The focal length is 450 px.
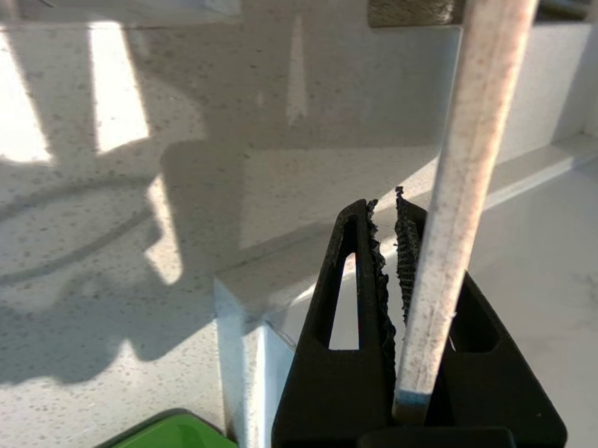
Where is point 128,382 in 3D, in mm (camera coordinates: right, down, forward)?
(-121, 114, 327)

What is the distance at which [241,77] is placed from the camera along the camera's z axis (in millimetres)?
273

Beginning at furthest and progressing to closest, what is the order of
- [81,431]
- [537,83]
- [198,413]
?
[537,83], [198,413], [81,431]

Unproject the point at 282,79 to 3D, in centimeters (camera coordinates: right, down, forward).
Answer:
(-1.0, -9.3, 29.1)

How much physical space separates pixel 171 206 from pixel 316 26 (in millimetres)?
147

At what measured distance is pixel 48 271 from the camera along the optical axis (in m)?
0.254

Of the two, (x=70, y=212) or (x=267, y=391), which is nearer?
(x=70, y=212)

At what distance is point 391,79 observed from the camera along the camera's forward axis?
0.348 meters

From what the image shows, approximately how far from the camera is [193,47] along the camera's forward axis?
24.7cm

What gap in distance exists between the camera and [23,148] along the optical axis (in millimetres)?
220

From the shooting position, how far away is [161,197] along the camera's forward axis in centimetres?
27.7

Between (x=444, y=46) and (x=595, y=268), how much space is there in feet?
0.830

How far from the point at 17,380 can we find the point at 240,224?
161 mm

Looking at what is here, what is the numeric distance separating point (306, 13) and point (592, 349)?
0.318 metres

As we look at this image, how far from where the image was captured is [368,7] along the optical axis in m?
0.303

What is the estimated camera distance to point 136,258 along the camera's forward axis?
0.285 m

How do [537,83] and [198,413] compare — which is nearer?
[198,413]
